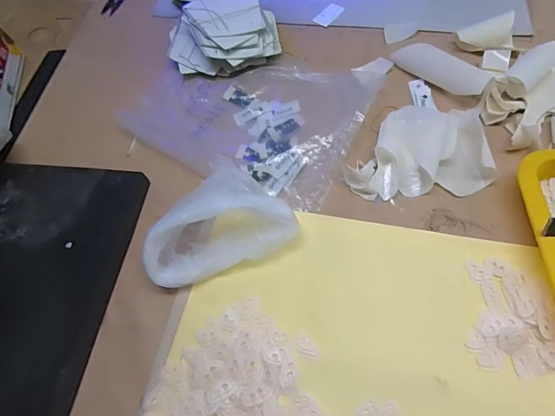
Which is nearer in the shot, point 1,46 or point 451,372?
point 451,372

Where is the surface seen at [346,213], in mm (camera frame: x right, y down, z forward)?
(76, 5, 400)

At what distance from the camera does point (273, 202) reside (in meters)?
0.370

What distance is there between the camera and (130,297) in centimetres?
39.0

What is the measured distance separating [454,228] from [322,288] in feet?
0.489

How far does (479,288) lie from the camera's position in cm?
34.5

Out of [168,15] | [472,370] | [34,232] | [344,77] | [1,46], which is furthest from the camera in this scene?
[168,15]

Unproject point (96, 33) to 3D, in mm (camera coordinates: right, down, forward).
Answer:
(-261, -259, 565)

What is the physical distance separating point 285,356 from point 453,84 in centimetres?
36.5

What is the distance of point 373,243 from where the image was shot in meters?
0.370

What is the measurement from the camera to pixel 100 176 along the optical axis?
42.7 cm

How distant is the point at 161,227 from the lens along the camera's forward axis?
0.353 metres

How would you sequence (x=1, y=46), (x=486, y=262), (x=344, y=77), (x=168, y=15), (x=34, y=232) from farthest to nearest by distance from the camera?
(x=168, y=15) → (x=1, y=46) → (x=344, y=77) → (x=34, y=232) → (x=486, y=262)

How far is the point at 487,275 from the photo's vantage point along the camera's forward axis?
1.139 ft

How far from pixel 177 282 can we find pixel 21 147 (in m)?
0.288

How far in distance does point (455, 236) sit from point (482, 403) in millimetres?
144

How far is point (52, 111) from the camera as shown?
0.519m

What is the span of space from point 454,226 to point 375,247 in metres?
0.087

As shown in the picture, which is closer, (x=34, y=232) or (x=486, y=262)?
(x=486, y=262)

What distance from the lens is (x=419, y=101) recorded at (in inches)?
17.48

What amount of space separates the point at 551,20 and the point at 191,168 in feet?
1.782

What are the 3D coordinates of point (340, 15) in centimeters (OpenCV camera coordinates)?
(9.7, -28.9, 53.2)
